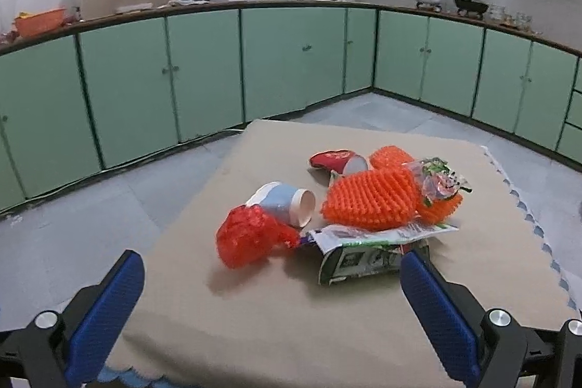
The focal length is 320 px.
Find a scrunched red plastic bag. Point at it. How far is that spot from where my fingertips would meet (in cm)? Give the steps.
Where the fingertips would meet: pixel (270, 243), depth ≈ 13.1 cm
Scrunched red plastic bag: pixel (250, 234), depth ≈ 32.3 cm
Ahead = object depth - fingertip depth = 32.3 - 13.1 = 19.2 cm
Right of the fingertips ≈ -2.2 cm
Down from the fingertips ≈ 4.2 cm
Straight-line distance = sqrt(ahead^2 + right^2 + down^2) = sqrt(19.2^2 + (-2.2)^2 + 4.2^2) = 19.8 cm
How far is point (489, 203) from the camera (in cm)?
44.4
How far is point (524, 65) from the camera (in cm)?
156.3
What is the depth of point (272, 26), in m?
1.77
